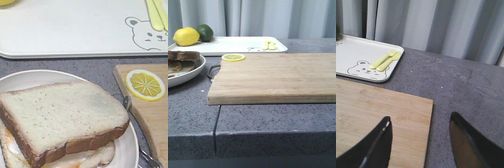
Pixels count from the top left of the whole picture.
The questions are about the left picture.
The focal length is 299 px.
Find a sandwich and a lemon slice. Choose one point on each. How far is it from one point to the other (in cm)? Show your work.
Sandwich: at (41, 164), depth ≈ 28.8 cm
Lemon slice: at (145, 85), depth ≈ 43.1 cm
Offset in the image plane ≈ 17.0 cm
Depth offset = 43.1 - 28.8 = 14.3 cm
Total distance = √(offset in the image plane² + depth offset²) = √(17.0² + 14.3²) = 22.2 cm
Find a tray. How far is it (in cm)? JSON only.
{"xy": [71, 29], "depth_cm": 50.6}
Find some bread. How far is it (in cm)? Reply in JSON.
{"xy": [59, 117], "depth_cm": 32.0}
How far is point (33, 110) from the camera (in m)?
0.322
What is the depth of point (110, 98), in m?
0.367
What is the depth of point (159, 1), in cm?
60.4
